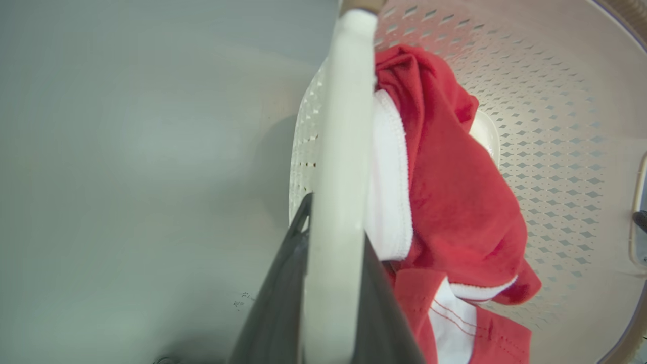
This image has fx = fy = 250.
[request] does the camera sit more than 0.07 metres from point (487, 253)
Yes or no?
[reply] yes
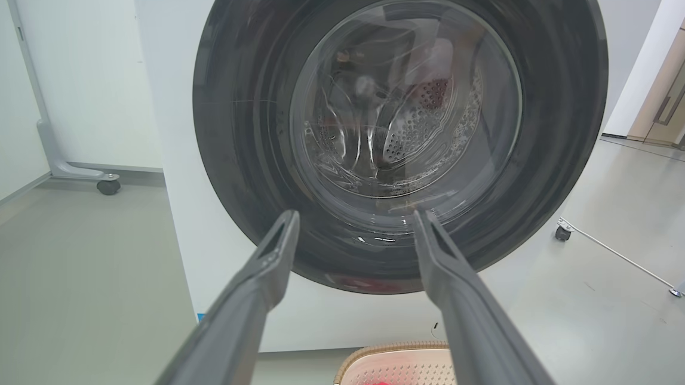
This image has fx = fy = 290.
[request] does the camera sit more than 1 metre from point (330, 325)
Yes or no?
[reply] no
